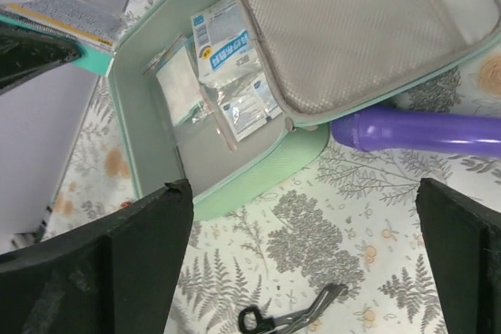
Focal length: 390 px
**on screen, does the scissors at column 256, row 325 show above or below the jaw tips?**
below

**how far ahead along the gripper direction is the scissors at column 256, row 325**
3.9 cm

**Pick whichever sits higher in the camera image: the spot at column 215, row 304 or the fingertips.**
the fingertips

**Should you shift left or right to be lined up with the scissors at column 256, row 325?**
left

